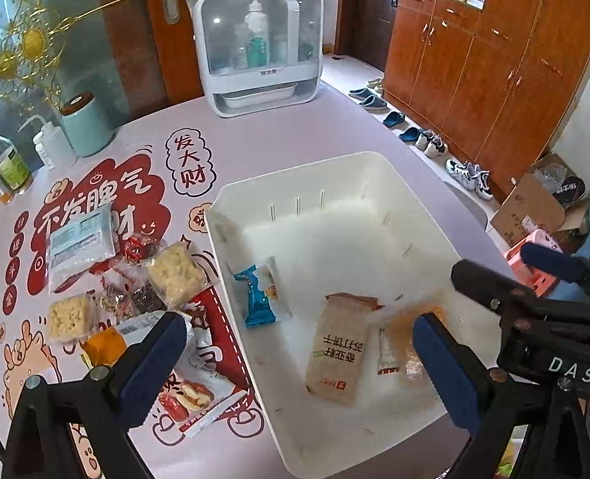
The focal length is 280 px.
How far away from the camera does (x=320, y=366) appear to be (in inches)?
10.58

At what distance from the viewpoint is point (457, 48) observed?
1.182m

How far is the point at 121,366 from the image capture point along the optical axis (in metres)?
0.069

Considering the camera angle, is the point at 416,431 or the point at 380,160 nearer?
the point at 416,431

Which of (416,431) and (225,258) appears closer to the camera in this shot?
(416,431)

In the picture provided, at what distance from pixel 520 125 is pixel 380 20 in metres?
1.922

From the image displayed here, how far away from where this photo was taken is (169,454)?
21.5 centimetres

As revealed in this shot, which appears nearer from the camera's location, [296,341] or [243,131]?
[296,341]

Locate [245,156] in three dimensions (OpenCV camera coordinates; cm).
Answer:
(-8.9, -14.9, 47.4)

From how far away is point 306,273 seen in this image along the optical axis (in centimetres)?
34.6

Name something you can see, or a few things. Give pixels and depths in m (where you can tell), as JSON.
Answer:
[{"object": "white domed clear-fronted cabinet", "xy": [258, 42]}, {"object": "matte brown paper biscuit packet", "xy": [336, 355], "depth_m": 0.274}, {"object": "small blue-and-white foil sachet", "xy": [260, 290], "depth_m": 0.306}]

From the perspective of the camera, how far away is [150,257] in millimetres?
339

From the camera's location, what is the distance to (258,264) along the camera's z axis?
0.351 m

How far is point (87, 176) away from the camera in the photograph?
456 millimetres

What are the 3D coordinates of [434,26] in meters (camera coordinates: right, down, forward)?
(0.912, -1.394, 1.222)

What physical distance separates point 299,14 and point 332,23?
288.0 centimetres

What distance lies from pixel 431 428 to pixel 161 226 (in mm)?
459

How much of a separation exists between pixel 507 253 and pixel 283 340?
139.9cm
